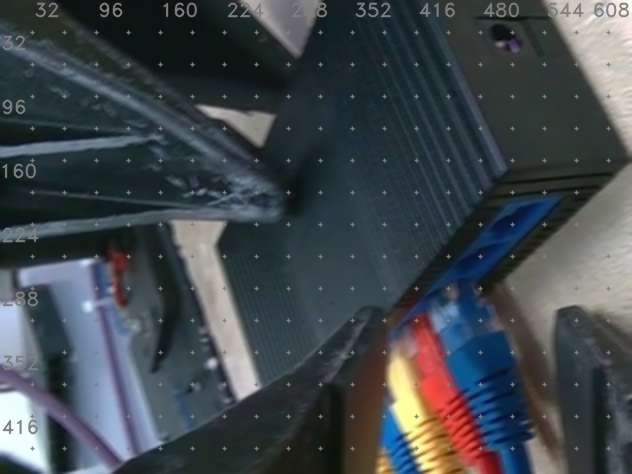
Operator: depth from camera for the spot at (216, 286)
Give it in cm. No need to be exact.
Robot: 36
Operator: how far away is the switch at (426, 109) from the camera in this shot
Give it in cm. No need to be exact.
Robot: 14
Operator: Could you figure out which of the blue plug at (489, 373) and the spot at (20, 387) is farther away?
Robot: spot at (20, 387)
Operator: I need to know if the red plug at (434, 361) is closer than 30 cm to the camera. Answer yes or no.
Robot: Yes.
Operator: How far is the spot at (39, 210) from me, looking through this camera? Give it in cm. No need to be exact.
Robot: 20
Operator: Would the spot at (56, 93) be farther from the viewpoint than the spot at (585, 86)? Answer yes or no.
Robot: Yes.
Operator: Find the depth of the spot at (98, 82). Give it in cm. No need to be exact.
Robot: 17
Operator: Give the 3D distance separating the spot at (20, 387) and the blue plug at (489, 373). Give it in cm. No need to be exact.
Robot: 29
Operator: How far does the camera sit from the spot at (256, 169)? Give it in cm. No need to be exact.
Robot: 19
